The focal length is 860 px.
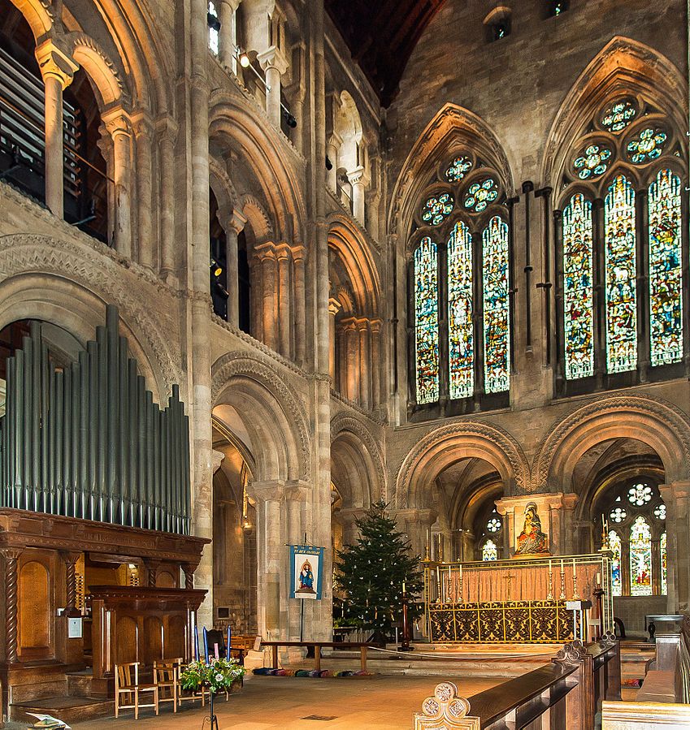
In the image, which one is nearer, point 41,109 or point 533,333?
point 41,109

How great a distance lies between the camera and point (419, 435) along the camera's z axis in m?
22.4

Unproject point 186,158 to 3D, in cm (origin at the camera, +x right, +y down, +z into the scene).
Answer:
(-279, -364, 1524)

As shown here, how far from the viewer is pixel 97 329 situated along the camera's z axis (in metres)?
11.7

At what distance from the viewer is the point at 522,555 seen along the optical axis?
1883 centimetres

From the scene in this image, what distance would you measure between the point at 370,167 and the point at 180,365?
11.9 metres

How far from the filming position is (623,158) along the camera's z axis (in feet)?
71.5

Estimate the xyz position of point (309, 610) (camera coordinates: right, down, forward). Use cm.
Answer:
(-74, 508, 1788)

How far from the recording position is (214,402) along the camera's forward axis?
616 inches

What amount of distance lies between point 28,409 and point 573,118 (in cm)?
1677

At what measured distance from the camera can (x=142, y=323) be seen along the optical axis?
13625mm

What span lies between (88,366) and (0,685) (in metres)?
4.75

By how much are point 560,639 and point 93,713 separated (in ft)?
29.5

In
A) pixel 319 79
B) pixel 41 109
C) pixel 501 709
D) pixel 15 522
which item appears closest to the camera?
pixel 501 709

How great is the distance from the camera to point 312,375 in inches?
751

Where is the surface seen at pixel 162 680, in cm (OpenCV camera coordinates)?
(-218, 378, 1034)

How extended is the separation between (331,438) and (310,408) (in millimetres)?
1453

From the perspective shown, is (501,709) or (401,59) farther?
(401,59)

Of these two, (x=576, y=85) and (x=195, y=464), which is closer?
(x=195, y=464)

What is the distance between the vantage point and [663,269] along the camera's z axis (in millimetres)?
20594

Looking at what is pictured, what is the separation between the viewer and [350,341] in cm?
2331

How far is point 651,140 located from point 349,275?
27.2ft

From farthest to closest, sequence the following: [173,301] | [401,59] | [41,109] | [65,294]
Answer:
[401,59], [41,109], [173,301], [65,294]
